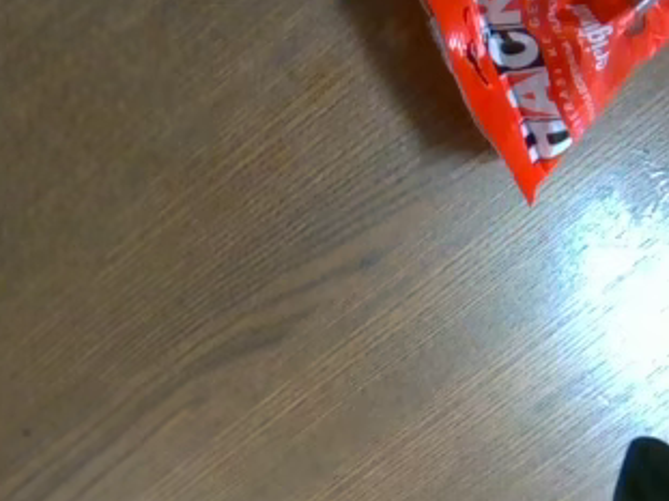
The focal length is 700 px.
Operator: What's the distance to point column 254, row 226 from the camera position in millimetres?
Robot: About 287 mm.
Operator: Estimate the camera's range to point column 517, row 237. Answer in millimetres.
Robot: About 302 mm.
Operator: If I'm looking through this camera, how far away is point column 108, row 102 in millimetres?
Robot: About 268 mm.
Operator: Checking: how far is point column 108, row 102 from point column 269, row 50 in millimetres?
Robot: About 67 mm.
